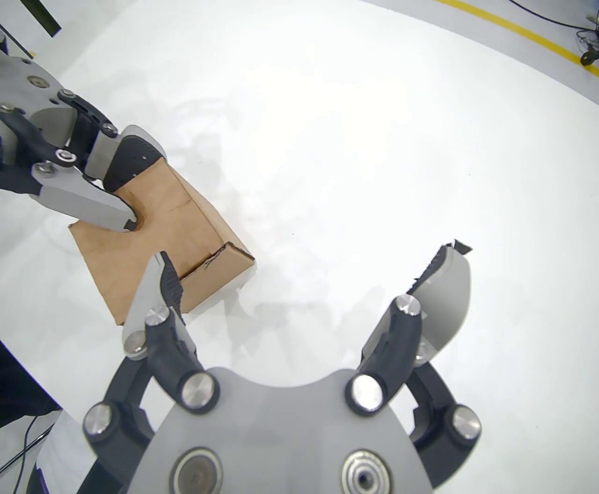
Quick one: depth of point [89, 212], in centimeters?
12.8 centimeters
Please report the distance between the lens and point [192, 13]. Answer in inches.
11.8 inches
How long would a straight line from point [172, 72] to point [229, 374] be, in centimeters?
35.4 centimeters
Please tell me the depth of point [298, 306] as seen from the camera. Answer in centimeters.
20.5 centimeters
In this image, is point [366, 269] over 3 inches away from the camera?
yes
